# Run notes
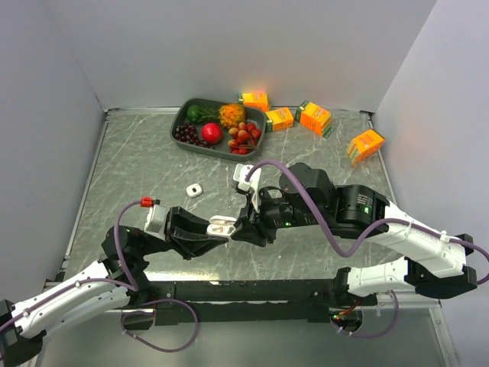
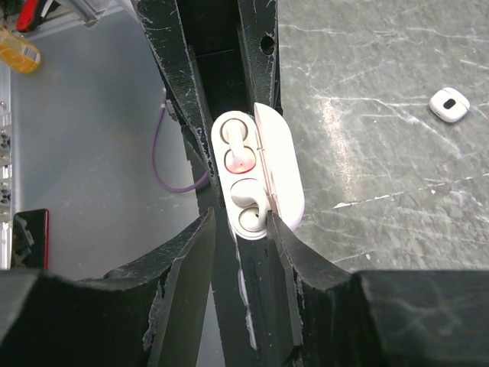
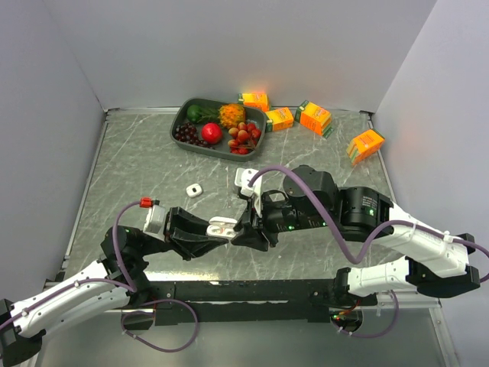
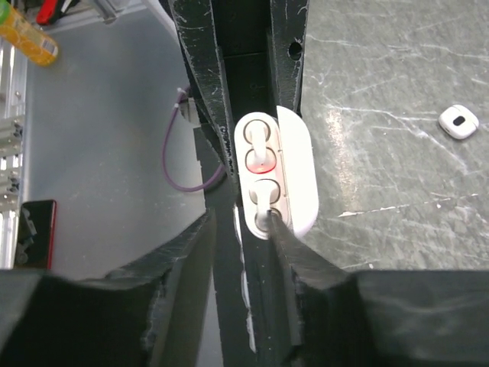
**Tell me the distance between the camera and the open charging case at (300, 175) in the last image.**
14.7 cm

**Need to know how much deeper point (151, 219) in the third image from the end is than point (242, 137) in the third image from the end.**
38.1 cm

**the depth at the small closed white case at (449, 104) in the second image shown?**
46.1 cm

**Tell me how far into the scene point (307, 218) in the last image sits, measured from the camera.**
14.5 cm

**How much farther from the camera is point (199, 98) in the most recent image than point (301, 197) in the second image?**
5.7 cm

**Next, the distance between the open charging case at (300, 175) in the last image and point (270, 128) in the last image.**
3.1 cm

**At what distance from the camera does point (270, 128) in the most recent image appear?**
15.8 cm

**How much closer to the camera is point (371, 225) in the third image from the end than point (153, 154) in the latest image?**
10.2 cm

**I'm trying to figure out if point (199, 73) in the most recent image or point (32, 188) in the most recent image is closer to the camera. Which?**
point (199, 73) in the most recent image

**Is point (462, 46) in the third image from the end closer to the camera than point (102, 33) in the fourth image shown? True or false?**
true

